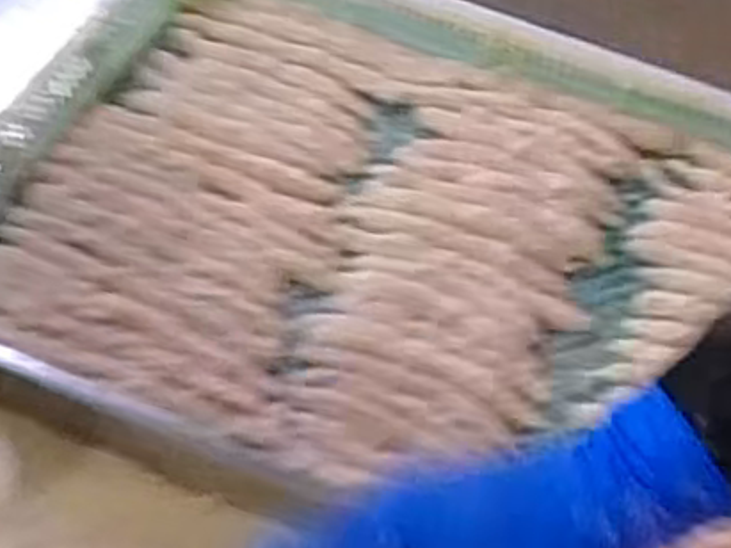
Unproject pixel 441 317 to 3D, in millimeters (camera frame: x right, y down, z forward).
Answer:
(44, 24, 666)

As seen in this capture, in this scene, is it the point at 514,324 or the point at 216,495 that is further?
the point at 514,324

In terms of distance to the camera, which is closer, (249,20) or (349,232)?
(349,232)

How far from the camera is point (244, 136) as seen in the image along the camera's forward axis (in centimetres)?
74.0

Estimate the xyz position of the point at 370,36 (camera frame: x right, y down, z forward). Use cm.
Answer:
(0.4, -16.3, 80.1)

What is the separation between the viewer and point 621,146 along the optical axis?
76.1cm

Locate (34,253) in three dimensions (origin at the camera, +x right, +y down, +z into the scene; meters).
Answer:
(-0.188, -0.012, 0.687)

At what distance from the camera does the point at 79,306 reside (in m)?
0.665

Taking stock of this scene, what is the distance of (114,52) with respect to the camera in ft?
2.537

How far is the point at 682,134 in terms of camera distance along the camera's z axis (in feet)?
2.503

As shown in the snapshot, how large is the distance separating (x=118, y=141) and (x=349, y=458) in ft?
0.846

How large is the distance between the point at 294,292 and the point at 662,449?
31.4 cm

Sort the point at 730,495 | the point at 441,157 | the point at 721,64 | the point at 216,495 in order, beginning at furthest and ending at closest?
the point at 721,64
the point at 441,157
the point at 216,495
the point at 730,495

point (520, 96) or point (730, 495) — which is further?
point (520, 96)

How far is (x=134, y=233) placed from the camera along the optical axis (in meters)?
0.694

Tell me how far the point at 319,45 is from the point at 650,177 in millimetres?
239

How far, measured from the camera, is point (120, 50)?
77.5 centimetres

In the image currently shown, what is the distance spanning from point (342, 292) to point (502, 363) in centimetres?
10.1

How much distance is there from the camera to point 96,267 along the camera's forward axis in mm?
680

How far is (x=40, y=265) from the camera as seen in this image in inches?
26.83

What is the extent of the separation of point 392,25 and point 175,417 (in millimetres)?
325

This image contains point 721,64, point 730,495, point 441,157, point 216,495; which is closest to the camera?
point 730,495

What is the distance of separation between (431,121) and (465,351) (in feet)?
0.586
